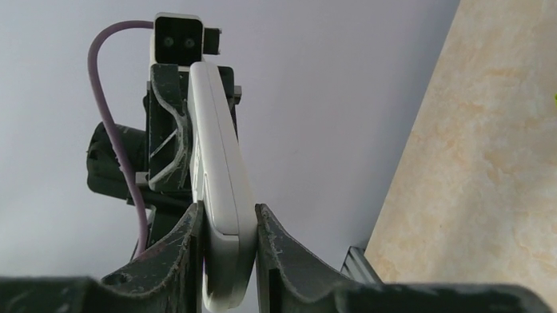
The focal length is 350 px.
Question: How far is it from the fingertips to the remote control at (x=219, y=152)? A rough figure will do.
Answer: The fingertips are 3 cm from the remote control at (x=219, y=152).

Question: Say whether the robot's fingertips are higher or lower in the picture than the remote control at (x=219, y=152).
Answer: The robot's fingertips are lower in the picture.

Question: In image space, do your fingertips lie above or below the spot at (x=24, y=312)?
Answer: In the picture, the fingertips are above the spot at (x=24, y=312).

